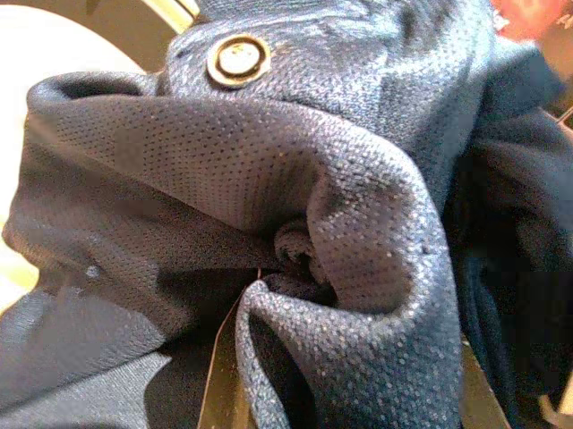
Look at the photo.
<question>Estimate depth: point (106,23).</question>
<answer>Approximately 0.263 m.</answer>
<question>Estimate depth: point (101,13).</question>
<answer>Approximately 0.260 m.</answer>
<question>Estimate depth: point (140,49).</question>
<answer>Approximately 0.271 m.</answer>
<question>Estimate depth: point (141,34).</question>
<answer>Approximately 0.266 m.</answer>
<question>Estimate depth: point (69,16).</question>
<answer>Approximately 0.260 m.</answer>
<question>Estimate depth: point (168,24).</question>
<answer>Approximately 0.263 m.</answer>
